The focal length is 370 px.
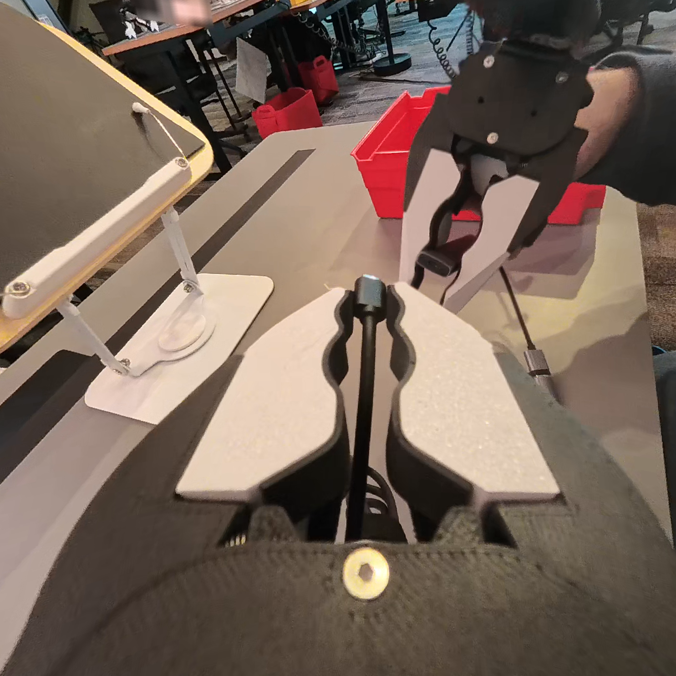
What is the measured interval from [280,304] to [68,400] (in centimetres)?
27.5

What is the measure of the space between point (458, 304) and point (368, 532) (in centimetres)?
16.9

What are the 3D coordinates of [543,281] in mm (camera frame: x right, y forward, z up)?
(221, 368, 61)

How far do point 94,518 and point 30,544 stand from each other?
1.337ft

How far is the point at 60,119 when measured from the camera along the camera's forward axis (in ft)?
1.193

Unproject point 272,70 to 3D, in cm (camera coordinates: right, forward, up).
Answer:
(-52.6, 306.1, 228.2)

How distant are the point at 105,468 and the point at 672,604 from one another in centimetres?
44.7

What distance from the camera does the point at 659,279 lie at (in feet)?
3.624

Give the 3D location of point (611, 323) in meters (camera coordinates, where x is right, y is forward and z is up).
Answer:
(0.254, 0.314, 0.014)

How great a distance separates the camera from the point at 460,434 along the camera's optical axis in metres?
0.072

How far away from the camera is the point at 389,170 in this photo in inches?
17.83

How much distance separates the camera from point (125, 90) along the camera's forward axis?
1.347 ft

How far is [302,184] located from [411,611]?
0.719 metres

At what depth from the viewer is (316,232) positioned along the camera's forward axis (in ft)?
1.839

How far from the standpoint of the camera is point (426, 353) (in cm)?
9.2

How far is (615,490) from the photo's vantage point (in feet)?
0.197

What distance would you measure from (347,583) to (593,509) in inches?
1.63

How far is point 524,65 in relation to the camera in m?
0.183
